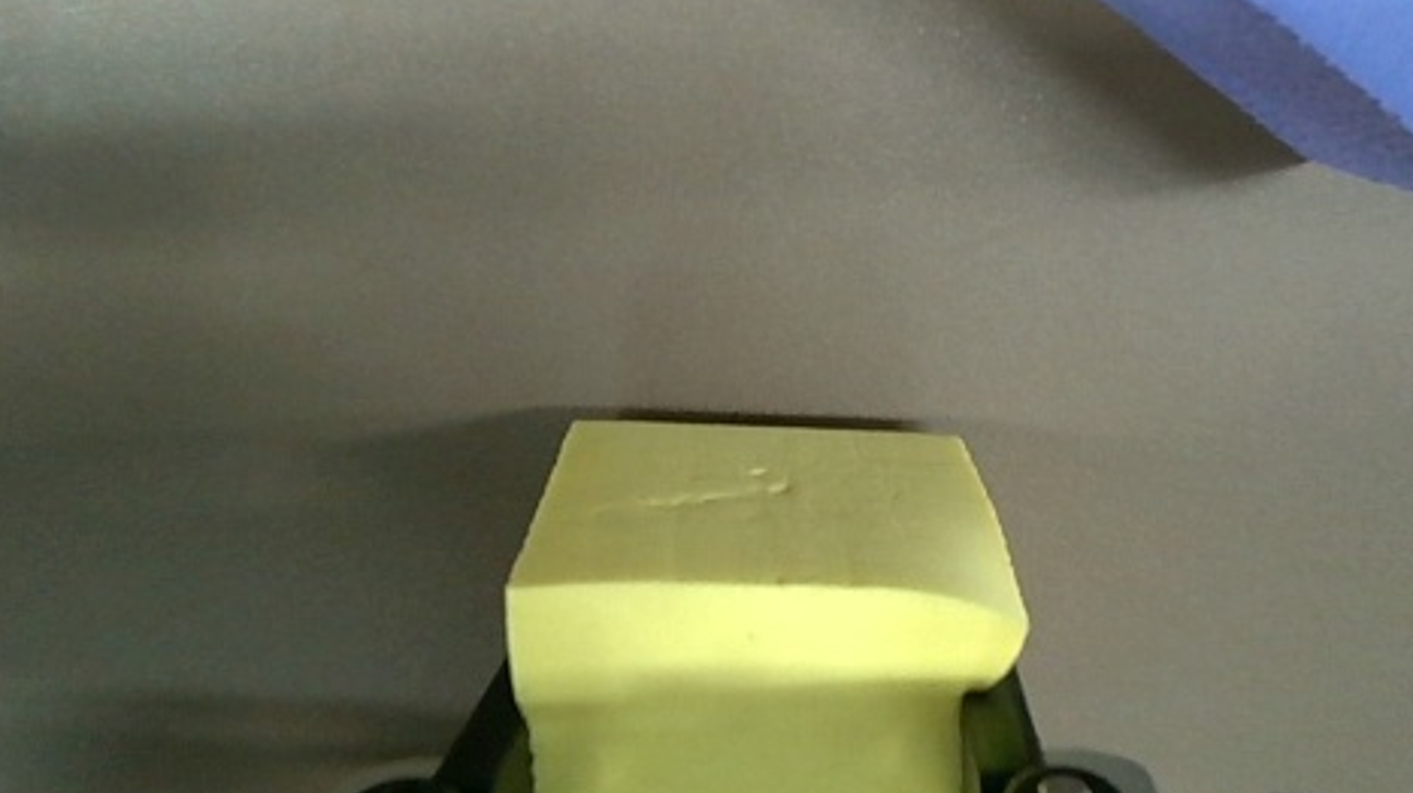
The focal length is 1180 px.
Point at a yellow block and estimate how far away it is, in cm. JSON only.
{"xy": [757, 618], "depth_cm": 13.3}
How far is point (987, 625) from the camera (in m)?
0.136
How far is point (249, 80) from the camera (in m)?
0.185
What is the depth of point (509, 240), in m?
0.192
